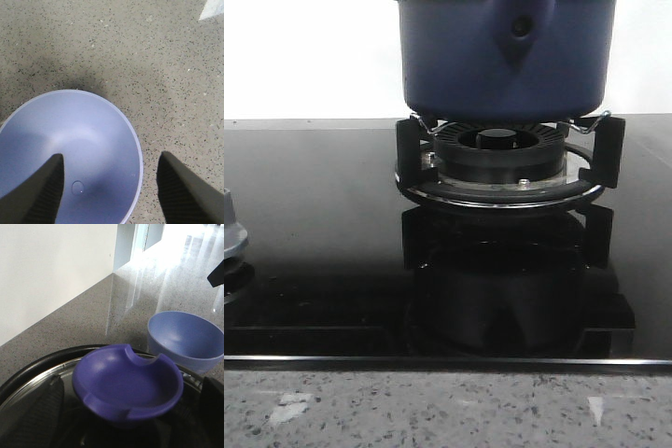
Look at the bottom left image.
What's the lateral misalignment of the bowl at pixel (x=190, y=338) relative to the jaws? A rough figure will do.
12 centimetres to the right
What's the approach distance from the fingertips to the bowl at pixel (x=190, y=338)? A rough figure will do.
35 centimetres
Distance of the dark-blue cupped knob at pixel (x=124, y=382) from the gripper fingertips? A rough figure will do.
2 centimetres
